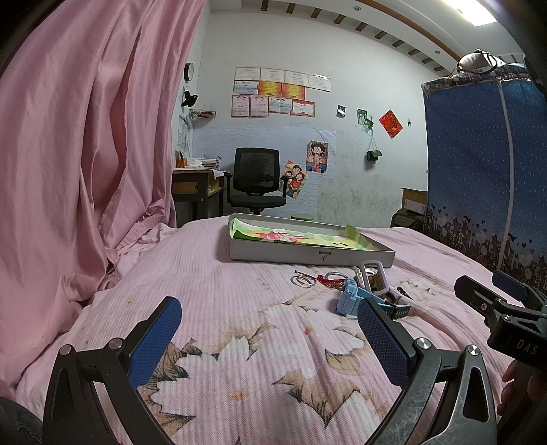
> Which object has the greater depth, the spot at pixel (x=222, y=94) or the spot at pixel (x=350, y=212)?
The spot at pixel (x=350, y=212).
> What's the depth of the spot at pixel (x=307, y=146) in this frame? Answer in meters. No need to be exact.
2.2 m.
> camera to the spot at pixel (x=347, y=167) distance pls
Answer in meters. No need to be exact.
2.3 m.
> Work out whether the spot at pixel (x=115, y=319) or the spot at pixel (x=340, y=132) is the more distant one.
The spot at pixel (x=340, y=132).
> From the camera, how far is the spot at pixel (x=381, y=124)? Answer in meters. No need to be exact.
2.2 m.
